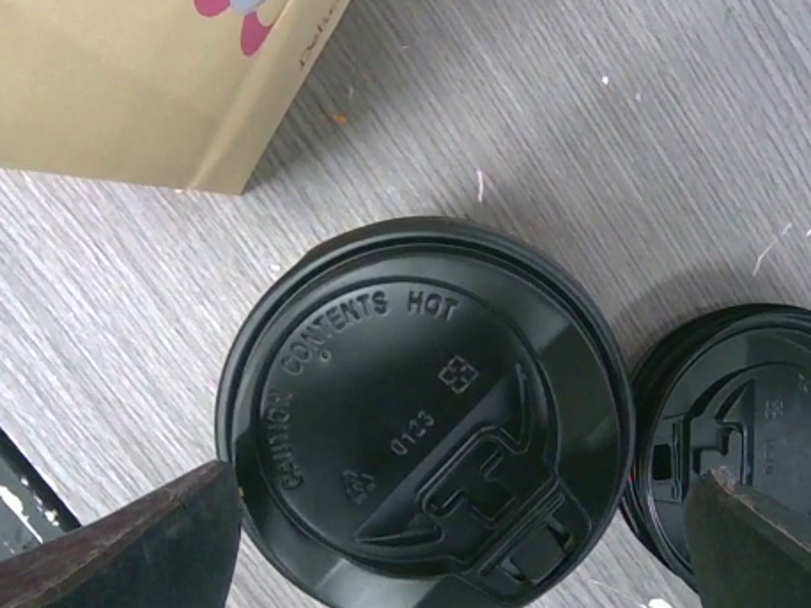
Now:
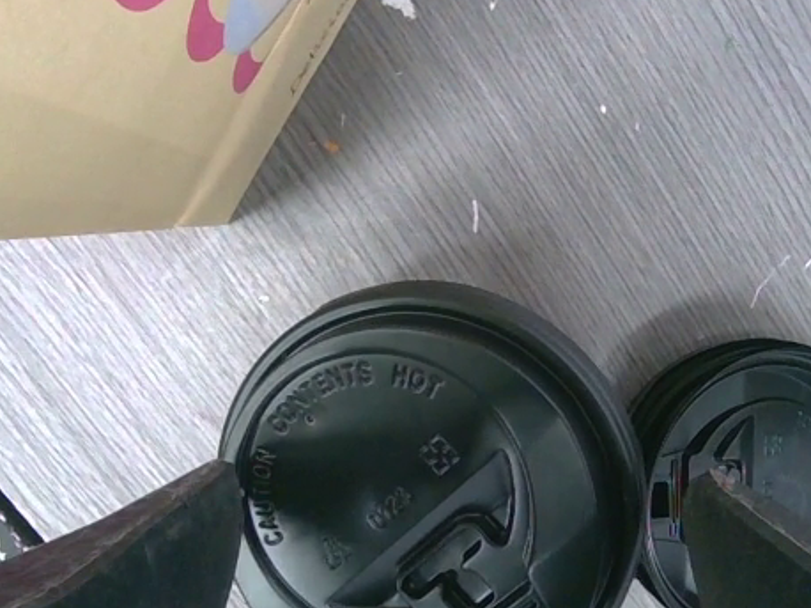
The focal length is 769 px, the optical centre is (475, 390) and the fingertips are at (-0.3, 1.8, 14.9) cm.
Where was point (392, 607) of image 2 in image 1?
[417, 529]
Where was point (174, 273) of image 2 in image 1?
[189, 243]
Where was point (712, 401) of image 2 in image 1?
[714, 363]
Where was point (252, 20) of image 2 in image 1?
out of view
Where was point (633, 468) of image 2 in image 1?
[635, 422]
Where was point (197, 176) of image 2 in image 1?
[209, 136]
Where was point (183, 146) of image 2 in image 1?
[194, 101]
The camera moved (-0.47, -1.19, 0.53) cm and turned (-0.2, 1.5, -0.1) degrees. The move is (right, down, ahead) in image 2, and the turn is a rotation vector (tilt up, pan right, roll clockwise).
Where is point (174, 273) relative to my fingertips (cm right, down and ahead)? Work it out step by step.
Match in image 1: (189, 243)
Lens distortion: small
With the camera's turn undone = (189, 243) rotated by (0.2, -1.5, 0.1) degrees = (166, 238)
Shift in y = 238 − 273 = -35 px
Pixels from centre = 238 − 390 = -152 px
Depth = (focal length × move down − pixels from centre × move ahead) ÷ shift = (769 × (-1.19) − (-152) × 0.53) ÷ (-35) = (-915.11 − (-80.56)) ÷ (-35) = -834.55 ÷ (-35) = 23.8 cm
Right of the camera = (x − centre x) × depth ÷ focal length = (174 − 475) × 23.8 ÷ 769 = -9.3 cm
Down from the camera = (y − centre y) × depth ÷ focal length = (273 − 390) × 23.8 ÷ 769 = -3.6 cm
From the fingertips = (right, down, depth) − fingertips = (-9.3, -3.6, 23.8) − (-0.3, 1.8, 14.9) = (-9.0, -5.4, 8.9) cm
Is that point where the fingertips would close? no
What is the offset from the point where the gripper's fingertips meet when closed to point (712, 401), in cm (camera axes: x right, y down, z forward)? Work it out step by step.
Match in image 1: (714, 363)
Lens distortion: small
With the camera's turn undone = (714, 363) rotated by (0.2, -1.5, 0.1) degrees = (692, 361)
Shift in y = 361 − 401 = -40 px
Pixels from centre = 361 − 390 = -29 px
Depth = (focal length × move down − pixels from centre × move ahead) ÷ shift = (769 × (-1.19) − (-29) × 0.53) ÷ (-40) = (-915.11 − (-15.37)) ÷ (-40) = -899.74 ÷ (-40) = 22.5 cm
Right of the camera = (x − centre x) × depth ÷ focal length = (712 − 475) × 22.5 ÷ 769 = 6.9 cm
Down from the camera = (y − centre y) × depth ÷ focal length = (401 − 390) × 22.5 ÷ 769 = 0.3 cm
From the fingertips = (right, down, depth) − fingertips = (6.9, 0.3, 22.5) − (-0.3, 1.8, 14.9) = (7.2, -1.5, 7.6) cm
Is that point where the fingertips would close? no
